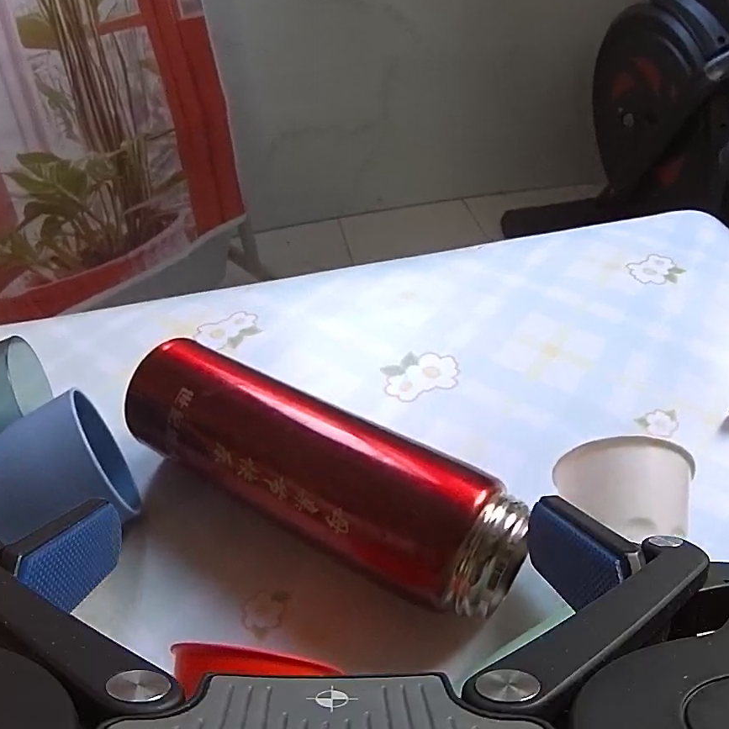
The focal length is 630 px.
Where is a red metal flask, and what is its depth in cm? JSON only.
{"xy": [406, 512], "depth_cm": 23.3}
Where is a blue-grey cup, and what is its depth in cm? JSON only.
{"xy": [56, 459], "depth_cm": 25.7}
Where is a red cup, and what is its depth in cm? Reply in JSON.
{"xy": [219, 652], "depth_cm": 19.3}
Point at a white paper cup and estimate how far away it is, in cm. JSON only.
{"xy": [631, 482], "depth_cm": 22.6}
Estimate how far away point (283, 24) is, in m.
1.146
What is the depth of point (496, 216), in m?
1.422
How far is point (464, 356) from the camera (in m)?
0.376
